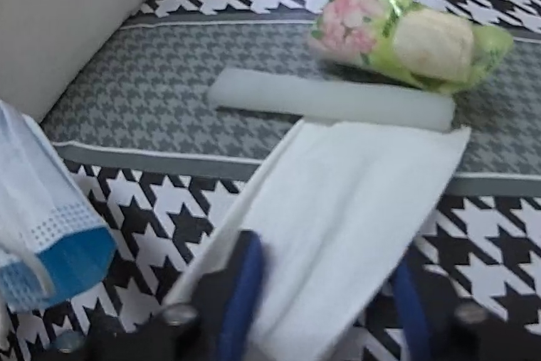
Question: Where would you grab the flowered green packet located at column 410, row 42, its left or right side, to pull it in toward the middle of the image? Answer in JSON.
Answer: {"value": "left"}

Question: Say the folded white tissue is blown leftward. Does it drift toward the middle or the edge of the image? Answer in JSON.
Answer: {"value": "the middle"}

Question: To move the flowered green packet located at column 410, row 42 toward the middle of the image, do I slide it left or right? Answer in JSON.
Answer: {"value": "left"}

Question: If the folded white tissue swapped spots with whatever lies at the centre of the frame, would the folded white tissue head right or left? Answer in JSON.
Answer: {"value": "left"}

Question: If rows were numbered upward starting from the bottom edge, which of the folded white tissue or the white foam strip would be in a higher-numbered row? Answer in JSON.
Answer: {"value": "the white foam strip"}

